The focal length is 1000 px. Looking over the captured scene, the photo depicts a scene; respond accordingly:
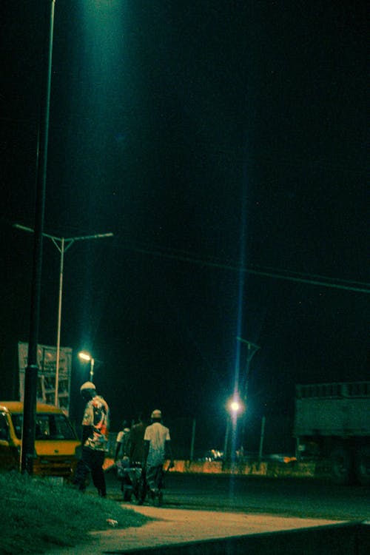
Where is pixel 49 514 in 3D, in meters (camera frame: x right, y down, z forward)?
(-1.51, 2.65, 11.15)

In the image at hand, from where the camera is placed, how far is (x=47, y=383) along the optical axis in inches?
1190

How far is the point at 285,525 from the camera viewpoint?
12898mm

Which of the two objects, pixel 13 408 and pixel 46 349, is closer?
pixel 13 408

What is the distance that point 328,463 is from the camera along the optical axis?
34250 millimetres

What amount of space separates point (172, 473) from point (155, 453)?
2372 cm

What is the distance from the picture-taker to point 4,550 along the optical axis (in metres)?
8.77

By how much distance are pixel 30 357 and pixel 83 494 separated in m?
2.58

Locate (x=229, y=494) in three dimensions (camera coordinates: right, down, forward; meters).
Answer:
(1.05, 5.11, 23.42)

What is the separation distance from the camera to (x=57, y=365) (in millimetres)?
31359

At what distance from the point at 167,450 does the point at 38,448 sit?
99.2 inches

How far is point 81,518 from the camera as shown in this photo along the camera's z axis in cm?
1166

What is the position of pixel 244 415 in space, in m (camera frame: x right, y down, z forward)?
(3.28, 7.61, 54.91)

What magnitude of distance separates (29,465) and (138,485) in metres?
5.08

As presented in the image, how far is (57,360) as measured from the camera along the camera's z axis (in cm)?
3152

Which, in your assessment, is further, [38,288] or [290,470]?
[290,470]

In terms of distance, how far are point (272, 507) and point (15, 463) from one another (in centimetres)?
501

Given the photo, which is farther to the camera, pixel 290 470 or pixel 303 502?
pixel 290 470

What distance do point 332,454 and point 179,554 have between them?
84.5ft

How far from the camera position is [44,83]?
1580 centimetres

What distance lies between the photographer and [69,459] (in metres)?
19.4

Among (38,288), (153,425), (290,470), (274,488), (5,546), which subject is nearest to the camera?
(5,546)

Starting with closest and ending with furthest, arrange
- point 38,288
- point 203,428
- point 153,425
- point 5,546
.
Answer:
point 5,546 → point 38,288 → point 153,425 → point 203,428
